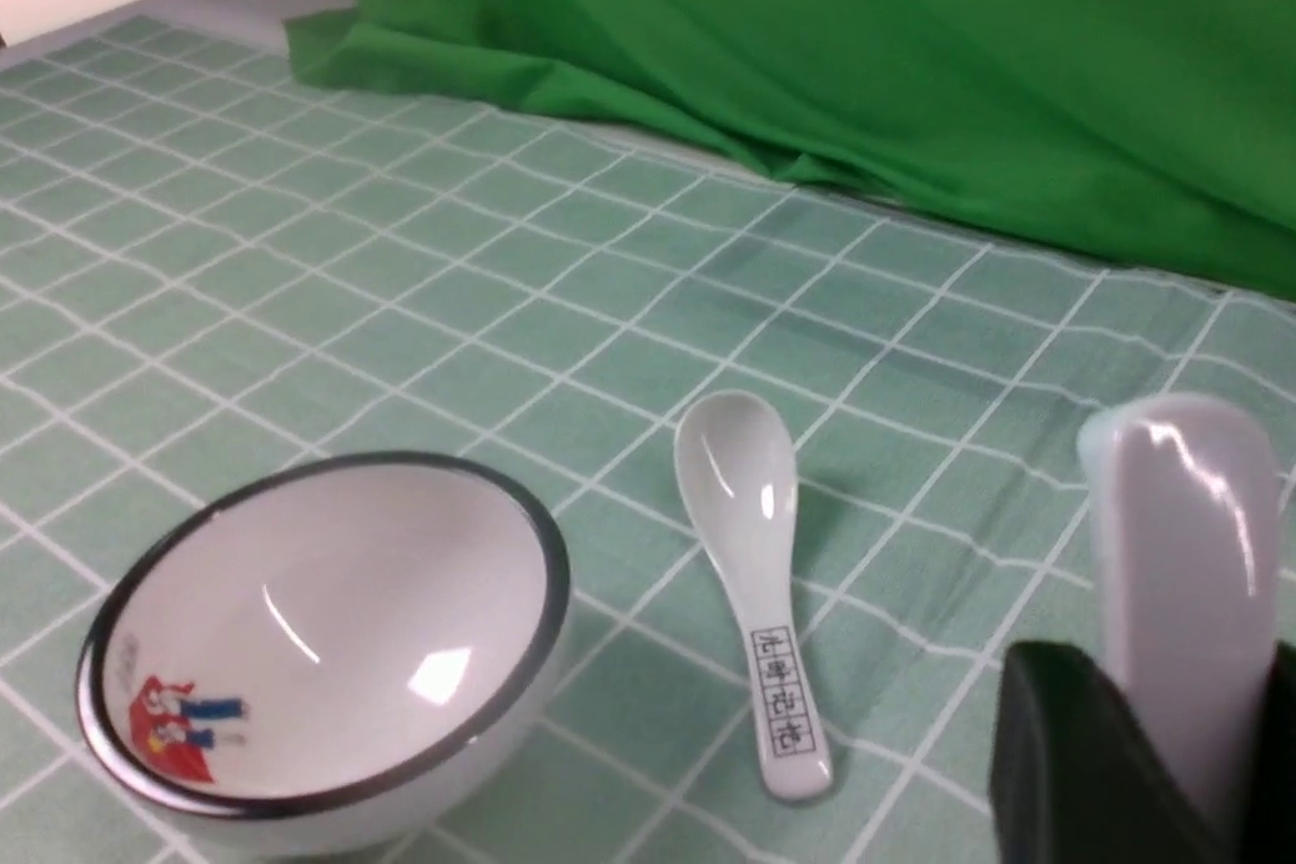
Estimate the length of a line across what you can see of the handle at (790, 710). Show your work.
True span: about 1.6 cm
Edges: (754, 717), (815, 707)
Span in pixels = sqrt((815 - 754)^2 + (717 - 707)^2) = 62 px
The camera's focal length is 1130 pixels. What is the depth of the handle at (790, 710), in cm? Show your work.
Depth = focal length * true span / span in pixels = 1130 * 1.6 / 62 = 29.2 cm
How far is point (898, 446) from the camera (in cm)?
37.2
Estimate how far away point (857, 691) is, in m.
0.299
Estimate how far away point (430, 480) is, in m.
0.303
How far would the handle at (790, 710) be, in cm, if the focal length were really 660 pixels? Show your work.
Depth = focal length * true span / span in pixels = 660 * 1.6 / 62 = 17.0 cm
